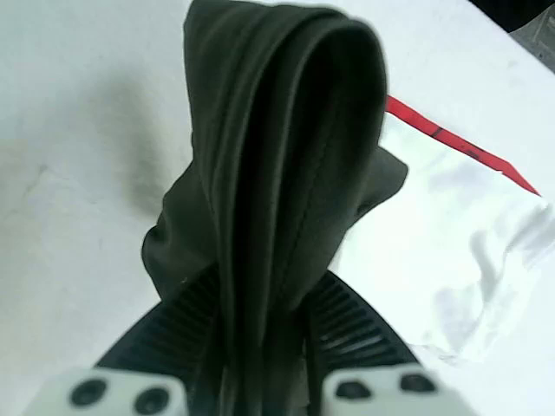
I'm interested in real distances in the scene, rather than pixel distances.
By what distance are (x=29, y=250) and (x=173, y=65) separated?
0.16m

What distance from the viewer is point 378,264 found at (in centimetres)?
31.8

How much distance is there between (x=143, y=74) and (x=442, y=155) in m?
0.24

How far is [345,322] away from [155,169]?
0.21 m

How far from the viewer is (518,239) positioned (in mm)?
354

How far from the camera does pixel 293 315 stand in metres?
0.11

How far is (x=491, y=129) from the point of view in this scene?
34.4 cm

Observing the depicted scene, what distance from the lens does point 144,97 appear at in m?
0.27

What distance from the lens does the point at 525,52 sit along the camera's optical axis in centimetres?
35.2

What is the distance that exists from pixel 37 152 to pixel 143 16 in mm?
115

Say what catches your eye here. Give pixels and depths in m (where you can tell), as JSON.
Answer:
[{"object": "white shirt", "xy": [434, 225], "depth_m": 0.332}, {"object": "black shirt", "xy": [277, 130]}]

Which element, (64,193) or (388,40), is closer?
(64,193)

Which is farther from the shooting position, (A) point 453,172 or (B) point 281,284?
(A) point 453,172

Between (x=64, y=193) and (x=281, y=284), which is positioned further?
(x=64, y=193)

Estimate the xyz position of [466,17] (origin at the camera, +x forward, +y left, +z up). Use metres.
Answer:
(0.334, -0.155, 0.163)

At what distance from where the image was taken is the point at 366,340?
91 millimetres

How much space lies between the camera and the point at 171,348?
8.8 cm

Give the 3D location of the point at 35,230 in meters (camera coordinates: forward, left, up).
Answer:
(0.254, 0.162, -0.014)
